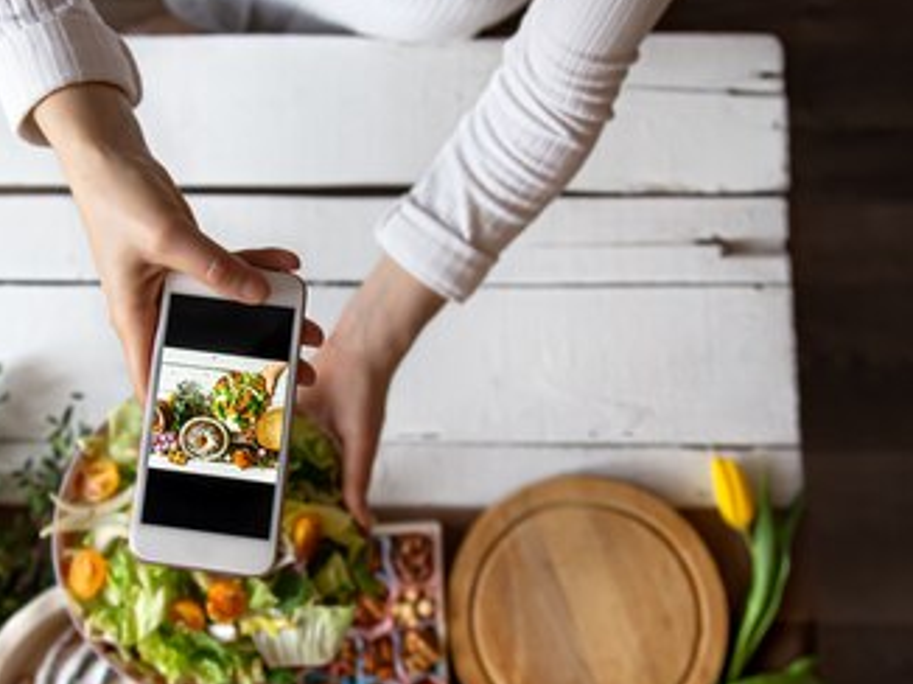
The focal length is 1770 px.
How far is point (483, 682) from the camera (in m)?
1.602
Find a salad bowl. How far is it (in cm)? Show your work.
Pixel: (200, 604)
Edge pixels: (54, 550), (376, 595)
Span in the image = sqrt((376 - 54)^2 + (595 - 550)^2) = 325 px
Actual span ≈ 26.2 cm
Distance = focal length * actual span / span in the image = 1770 * 26.2 / 325 = 142.7 cm
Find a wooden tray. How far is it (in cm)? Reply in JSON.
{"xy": [586, 620], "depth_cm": 160.6}
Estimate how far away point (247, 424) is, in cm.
124.5
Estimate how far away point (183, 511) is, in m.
1.252
